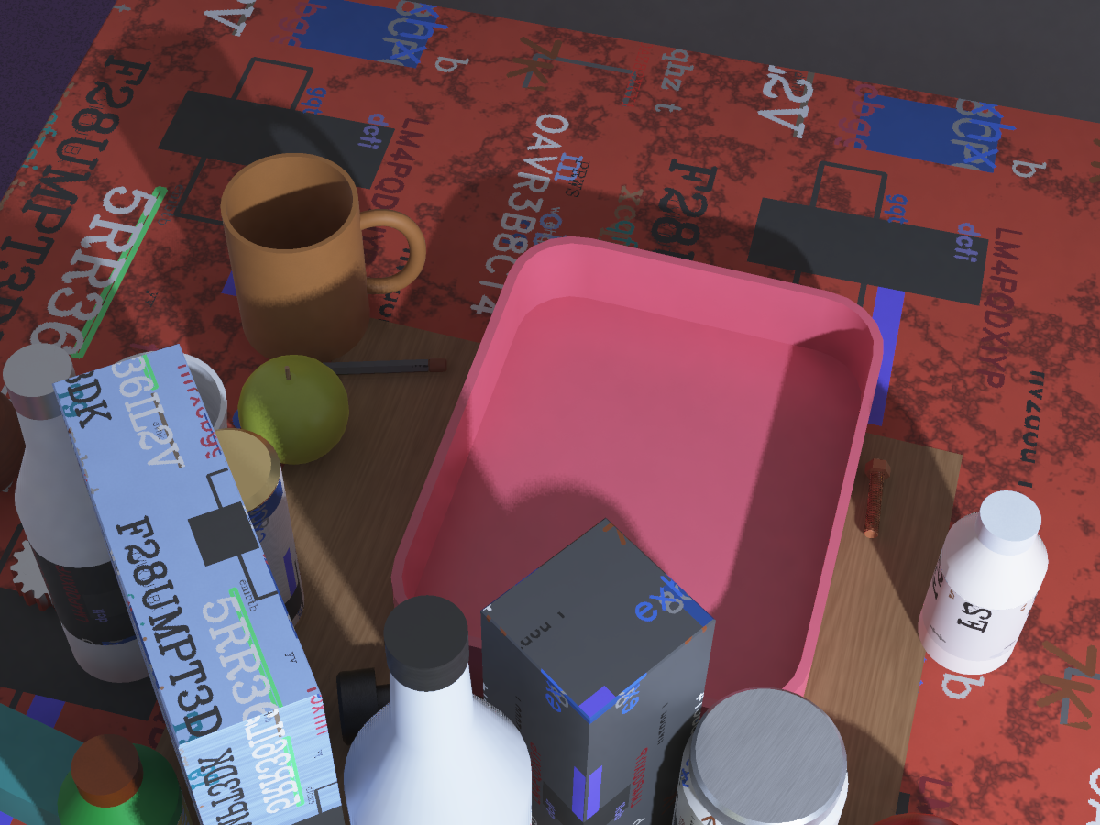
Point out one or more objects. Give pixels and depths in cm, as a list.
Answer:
- bottle (984, 585): 92.8 cm

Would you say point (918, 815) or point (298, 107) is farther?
point (298, 107)

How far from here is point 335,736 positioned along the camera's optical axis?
96.6 centimetres

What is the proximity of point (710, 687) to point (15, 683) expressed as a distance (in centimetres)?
36.8

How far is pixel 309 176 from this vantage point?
3.565 ft

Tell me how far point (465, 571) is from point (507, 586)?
0.082ft

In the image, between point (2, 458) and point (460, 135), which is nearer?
point (2, 458)

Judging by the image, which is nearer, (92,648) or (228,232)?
(92,648)

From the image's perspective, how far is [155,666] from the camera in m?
0.68

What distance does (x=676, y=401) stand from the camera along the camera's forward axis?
3.592 ft

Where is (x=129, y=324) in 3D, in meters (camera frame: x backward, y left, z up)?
(-1.129, 0.255, 0.053)

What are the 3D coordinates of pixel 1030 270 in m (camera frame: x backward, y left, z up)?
(-1.164, -0.301, 0.089)

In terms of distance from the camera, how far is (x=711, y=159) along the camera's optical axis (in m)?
1.22

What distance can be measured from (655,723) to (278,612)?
20.0cm

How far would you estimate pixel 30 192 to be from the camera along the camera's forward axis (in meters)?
1.19

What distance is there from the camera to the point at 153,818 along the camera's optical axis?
2.779 feet

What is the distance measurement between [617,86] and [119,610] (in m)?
0.53

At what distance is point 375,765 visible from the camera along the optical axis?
72.2cm
